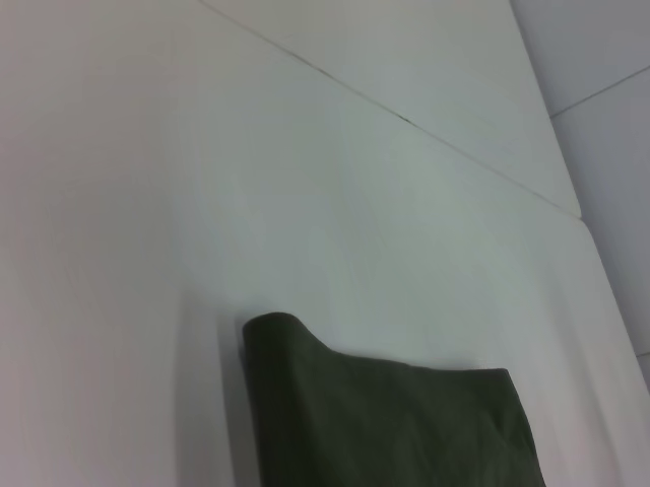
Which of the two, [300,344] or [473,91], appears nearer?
[300,344]

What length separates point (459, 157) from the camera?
0.608 metres

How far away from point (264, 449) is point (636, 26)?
86.8cm

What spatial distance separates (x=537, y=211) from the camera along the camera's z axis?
732 millimetres

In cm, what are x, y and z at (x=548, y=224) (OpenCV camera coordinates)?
(27.6, -2.7, 74.5)

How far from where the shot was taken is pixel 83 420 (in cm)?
22.7

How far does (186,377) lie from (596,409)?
510 millimetres

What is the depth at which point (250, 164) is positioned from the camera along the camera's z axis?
355 mm

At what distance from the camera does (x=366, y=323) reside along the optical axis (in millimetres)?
384

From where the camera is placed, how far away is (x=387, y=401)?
0.340m

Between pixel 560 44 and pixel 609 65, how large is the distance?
3.46 inches

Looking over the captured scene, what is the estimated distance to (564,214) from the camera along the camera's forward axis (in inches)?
31.97

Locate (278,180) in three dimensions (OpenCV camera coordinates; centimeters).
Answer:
(-2.4, -4.1, 37.1)

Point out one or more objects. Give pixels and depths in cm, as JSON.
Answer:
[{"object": "shirt", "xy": [386, 426], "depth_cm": 33.0}, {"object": "table", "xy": [405, 120], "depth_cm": 54.5}]

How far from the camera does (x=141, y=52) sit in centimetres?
32.3

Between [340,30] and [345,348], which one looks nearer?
[345,348]

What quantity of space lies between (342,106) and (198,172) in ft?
0.589

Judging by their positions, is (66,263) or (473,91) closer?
(66,263)
